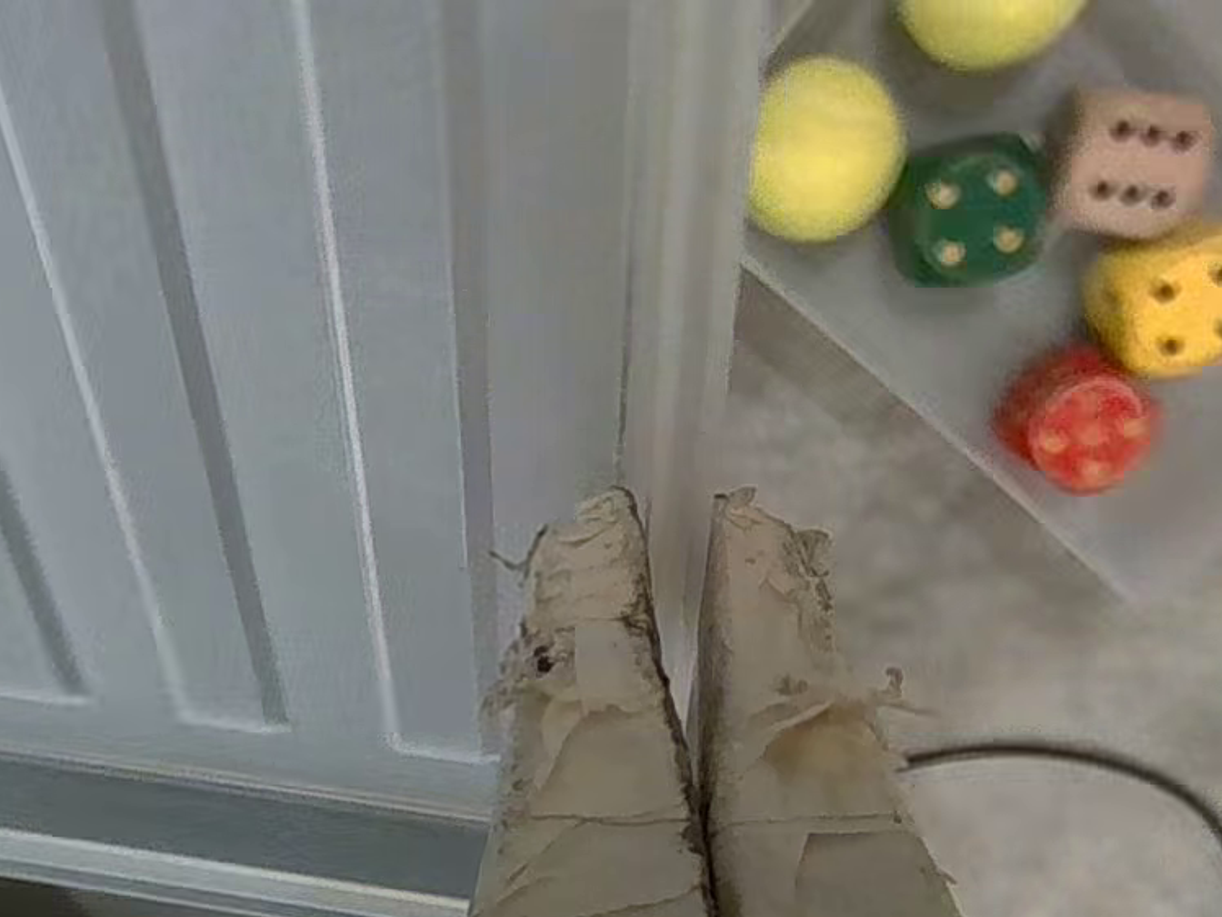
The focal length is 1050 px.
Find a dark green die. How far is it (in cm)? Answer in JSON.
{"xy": [971, 210], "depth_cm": 38.6}
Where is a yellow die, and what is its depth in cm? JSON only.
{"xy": [1173, 301], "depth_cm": 39.6}
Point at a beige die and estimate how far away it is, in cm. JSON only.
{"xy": [1129, 165], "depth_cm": 37.8}
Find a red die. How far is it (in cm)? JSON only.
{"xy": [1077, 420], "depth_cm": 41.9}
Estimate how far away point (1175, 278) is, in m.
0.392
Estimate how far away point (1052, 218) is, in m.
0.395
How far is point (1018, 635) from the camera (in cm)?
51.5
